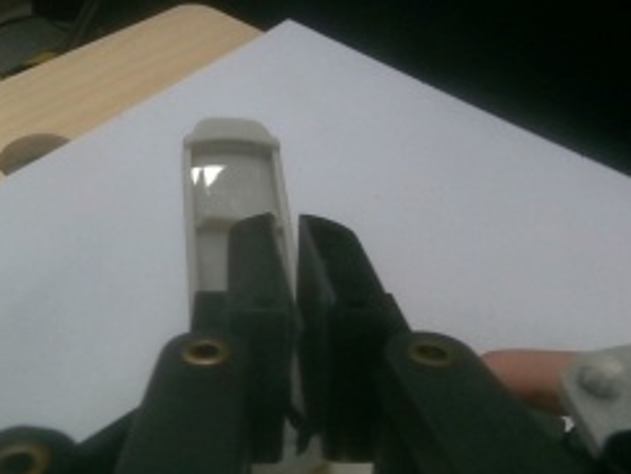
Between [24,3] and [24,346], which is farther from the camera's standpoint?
[24,3]

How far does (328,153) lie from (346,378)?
11.35 inches

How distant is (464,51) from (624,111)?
0.171 meters

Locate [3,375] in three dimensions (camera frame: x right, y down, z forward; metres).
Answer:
(-0.125, 0.056, 0.214)

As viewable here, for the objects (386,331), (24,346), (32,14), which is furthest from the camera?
(32,14)

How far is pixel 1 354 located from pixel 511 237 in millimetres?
278

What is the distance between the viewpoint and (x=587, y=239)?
1.190ft

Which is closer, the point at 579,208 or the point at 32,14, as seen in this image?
the point at 579,208

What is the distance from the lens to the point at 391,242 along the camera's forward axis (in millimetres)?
322

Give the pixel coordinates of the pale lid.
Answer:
[239,192]

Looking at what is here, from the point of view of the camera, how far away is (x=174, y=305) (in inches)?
10.13

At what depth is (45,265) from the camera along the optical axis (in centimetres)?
25.4

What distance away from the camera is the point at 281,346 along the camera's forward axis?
83 millimetres

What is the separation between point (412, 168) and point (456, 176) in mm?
30

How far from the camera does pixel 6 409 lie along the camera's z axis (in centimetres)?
20.6

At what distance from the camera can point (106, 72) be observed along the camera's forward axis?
402 millimetres

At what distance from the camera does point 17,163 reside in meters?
0.319

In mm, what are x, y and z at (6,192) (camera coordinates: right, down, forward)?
(-161, -23, 277)
